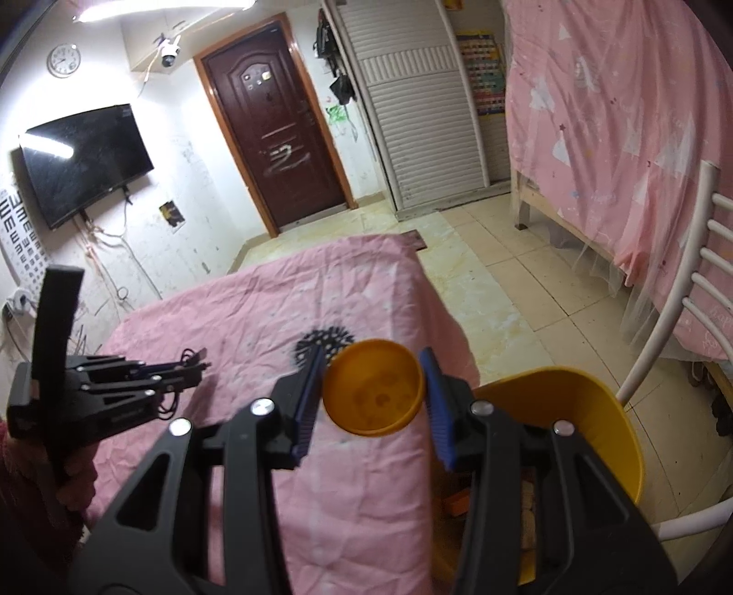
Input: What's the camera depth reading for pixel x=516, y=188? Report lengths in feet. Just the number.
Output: 4.6
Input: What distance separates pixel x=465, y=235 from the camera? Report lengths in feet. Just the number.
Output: 5.6
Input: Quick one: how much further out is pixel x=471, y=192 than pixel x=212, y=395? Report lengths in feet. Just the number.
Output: 5.9
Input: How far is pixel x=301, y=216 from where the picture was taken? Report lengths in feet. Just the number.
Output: 8.8
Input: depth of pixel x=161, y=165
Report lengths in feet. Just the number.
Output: 4.9
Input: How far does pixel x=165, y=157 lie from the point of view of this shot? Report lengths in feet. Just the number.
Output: 5.1
